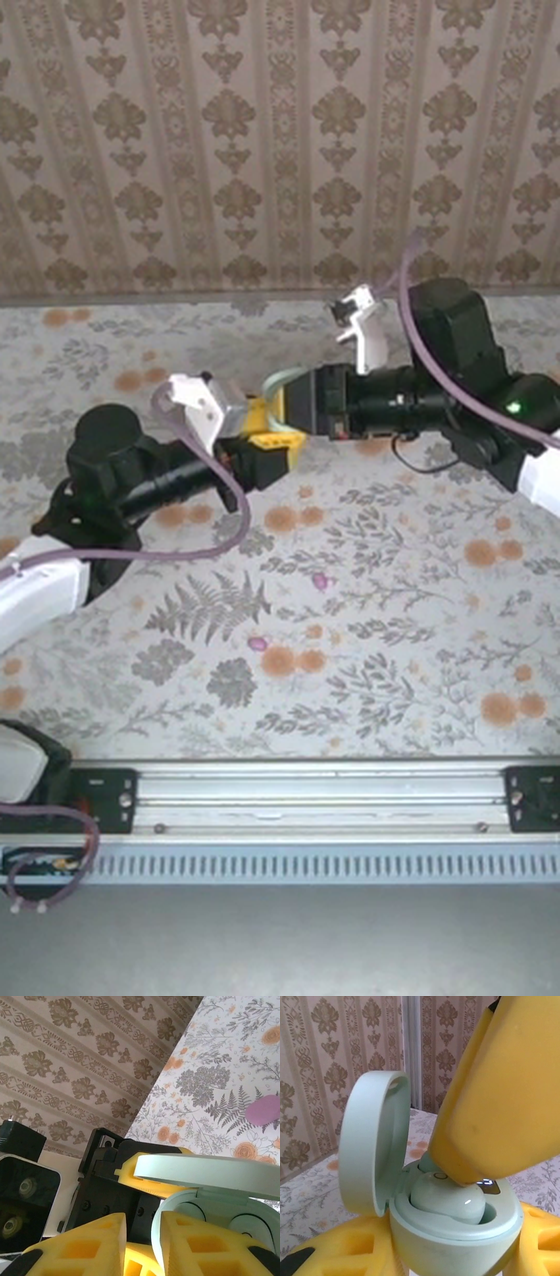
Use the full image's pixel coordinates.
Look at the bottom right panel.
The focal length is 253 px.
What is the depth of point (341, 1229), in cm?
6.8
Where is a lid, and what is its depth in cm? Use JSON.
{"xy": [372, 1143], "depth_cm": 5.2}
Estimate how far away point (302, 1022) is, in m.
0.497
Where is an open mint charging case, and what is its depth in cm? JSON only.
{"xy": [456, 1238], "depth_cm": 5.7}
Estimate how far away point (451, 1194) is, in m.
0.065
